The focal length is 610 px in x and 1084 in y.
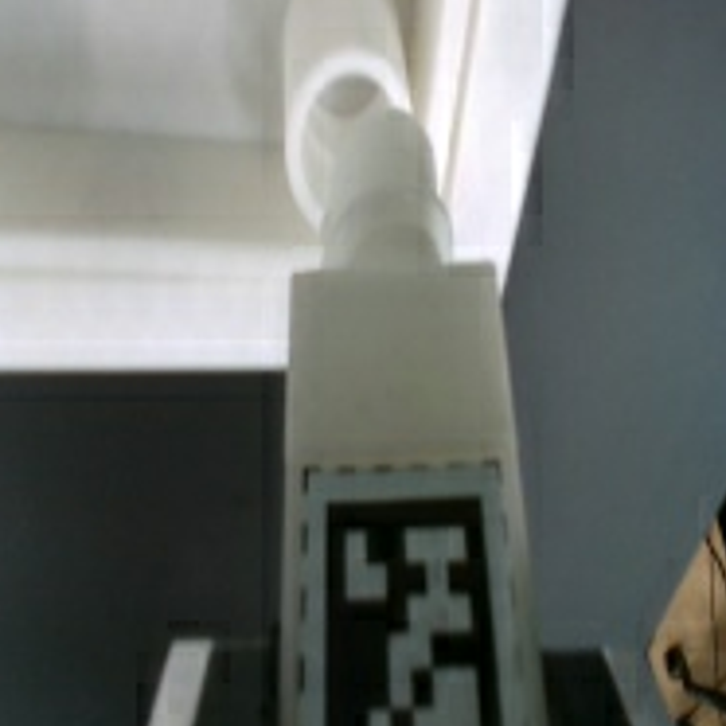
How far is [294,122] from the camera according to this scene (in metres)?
0.151

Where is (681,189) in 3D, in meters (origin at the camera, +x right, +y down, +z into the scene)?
(0.109, -0.034, 0.213)

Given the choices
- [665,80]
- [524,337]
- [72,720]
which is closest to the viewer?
[665,80]

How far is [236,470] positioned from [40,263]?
0.340 feet

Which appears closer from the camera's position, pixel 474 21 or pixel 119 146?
pixel 474 21

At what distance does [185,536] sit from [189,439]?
3.8 cm

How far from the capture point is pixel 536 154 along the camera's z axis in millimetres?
201

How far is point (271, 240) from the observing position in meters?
0.172

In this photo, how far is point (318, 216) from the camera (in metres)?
0.165

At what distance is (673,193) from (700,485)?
0.371 ft

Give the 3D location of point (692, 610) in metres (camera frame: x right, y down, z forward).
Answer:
(0.773, 0.327, 1.452)

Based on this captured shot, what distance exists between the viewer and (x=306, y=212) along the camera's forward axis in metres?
0.164

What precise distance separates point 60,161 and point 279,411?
0.315 feet

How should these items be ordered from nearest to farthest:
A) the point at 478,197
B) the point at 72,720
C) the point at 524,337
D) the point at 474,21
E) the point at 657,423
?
the point at 474,21 → the point at 478,197 → the point at 524,337 → the point at 657,423 → the point at 72,720

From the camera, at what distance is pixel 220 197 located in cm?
17.5

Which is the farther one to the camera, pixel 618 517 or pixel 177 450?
pixel 618 517

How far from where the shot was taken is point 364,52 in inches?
5.78

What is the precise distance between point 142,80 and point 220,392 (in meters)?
0.079

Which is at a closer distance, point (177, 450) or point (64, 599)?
point (177, 450)

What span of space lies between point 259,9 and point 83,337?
2.81 inches

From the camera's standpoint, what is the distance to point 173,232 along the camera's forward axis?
0.167 meters

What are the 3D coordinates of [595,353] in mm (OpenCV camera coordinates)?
(92, -2, 244)

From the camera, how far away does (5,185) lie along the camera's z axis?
0.551ft
